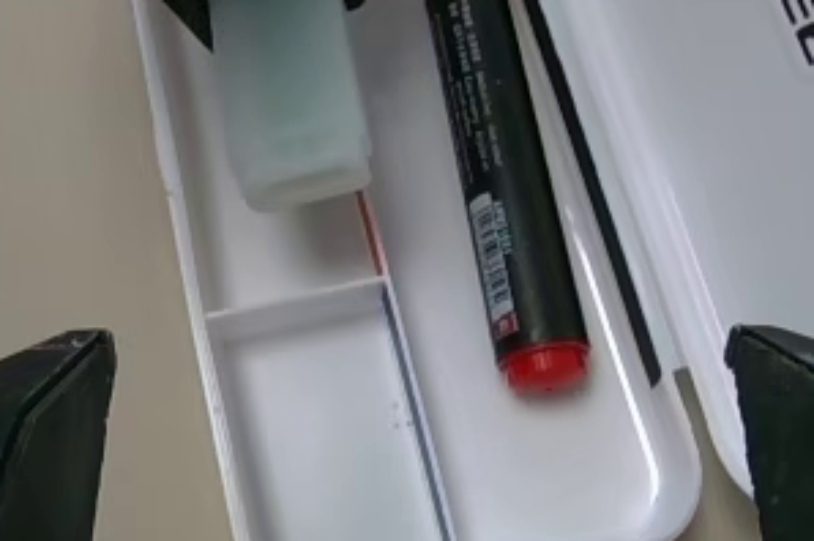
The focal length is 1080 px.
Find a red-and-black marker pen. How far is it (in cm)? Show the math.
Location: (534, 315)
Edge pixels: (454, 133), (534, 115)
Size in the image = √((534 - 454)² + (133 - 115)²) = 82 px
Real size ≈ 1.7 cm
Distance = focal length · real size / size in the image = 1080 · 1.7 / 82 = 22.4 cm
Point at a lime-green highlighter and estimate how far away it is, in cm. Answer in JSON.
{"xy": [285, 64], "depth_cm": 20.2}
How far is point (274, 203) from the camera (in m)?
0.203
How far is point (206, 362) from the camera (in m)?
0.217
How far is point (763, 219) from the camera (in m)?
0.193
